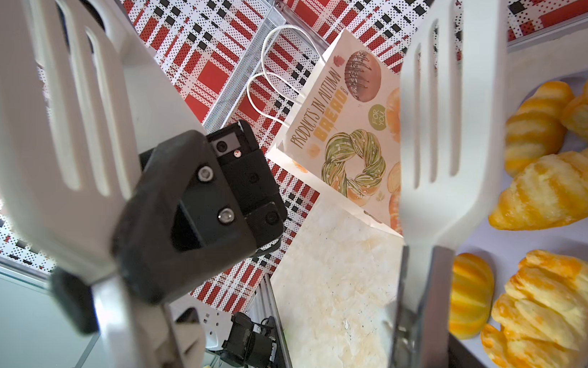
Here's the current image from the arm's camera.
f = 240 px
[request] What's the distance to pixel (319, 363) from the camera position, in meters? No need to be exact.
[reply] 0.45 m.
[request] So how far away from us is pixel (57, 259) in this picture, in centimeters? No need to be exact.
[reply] 5 cm.
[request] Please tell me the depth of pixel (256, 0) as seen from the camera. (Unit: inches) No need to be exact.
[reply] 29 in.
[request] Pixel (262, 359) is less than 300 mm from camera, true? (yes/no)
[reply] No.
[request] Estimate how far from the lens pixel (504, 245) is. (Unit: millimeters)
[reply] 280 mm.
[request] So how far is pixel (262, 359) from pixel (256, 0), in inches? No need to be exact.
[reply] 36 in.
